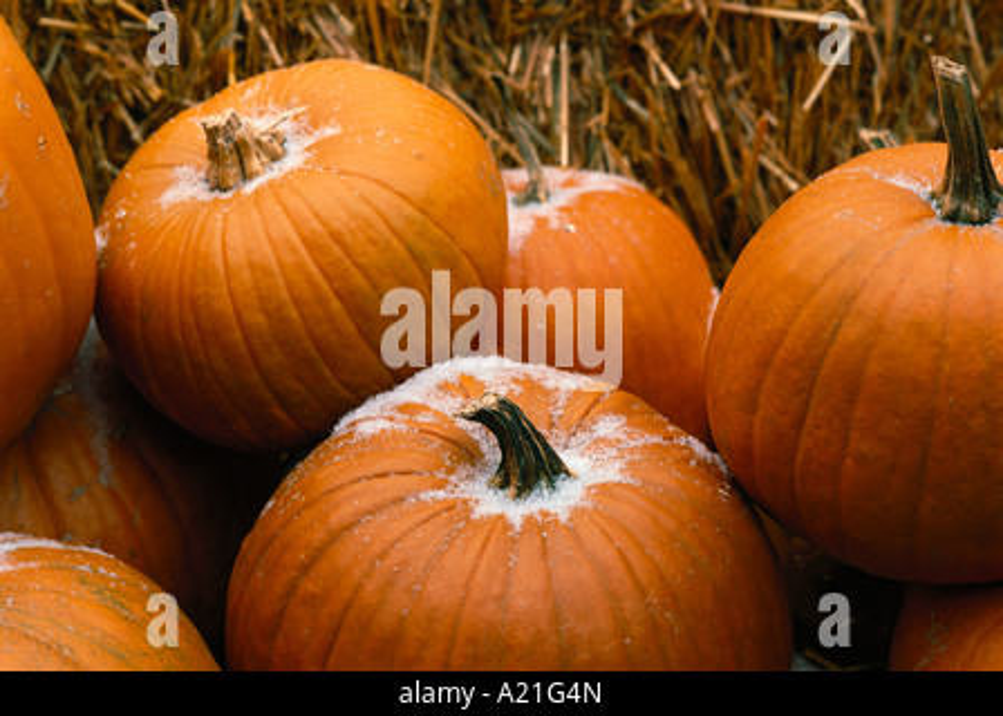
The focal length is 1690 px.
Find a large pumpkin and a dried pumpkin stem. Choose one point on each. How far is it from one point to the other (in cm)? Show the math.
Large pumpkin: at (509, 538), depth ≈ 86.2 cm
Dried pumpkin stem: at (516, 446), depth ≈ 88.9 cm
Offset in the image plane ≈ 4.5 cm
Depth offset = 88.9 − 86.2 = 2.7 cm
Total distance = √(offset in the image plane² + depth offset²) = √(4.5² + 2.7²) = 5.2 cm
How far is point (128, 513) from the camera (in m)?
1.047
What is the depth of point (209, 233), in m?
0.982
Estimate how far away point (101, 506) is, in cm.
103.8
